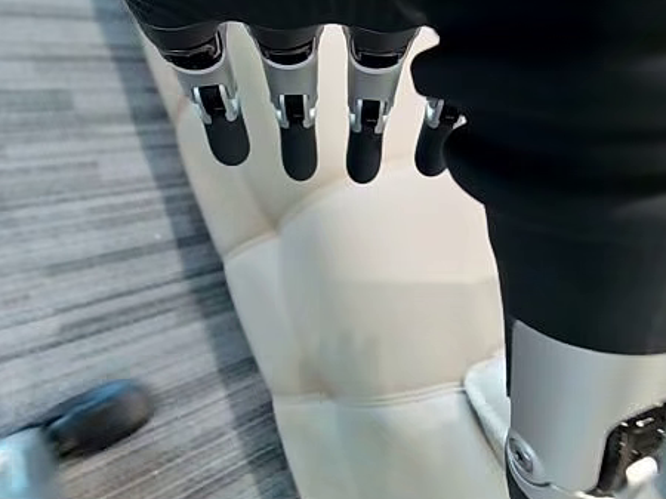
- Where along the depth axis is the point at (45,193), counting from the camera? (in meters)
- Maybe 0.583 m.
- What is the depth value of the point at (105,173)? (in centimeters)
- The camera is 62.6 cm from the point at (105,173).
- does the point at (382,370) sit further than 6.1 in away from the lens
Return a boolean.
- True
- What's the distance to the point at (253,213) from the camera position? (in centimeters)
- I'd say 49.0 cm.
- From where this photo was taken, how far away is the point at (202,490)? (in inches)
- Around 22.8 in.
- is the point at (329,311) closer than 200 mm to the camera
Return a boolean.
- False
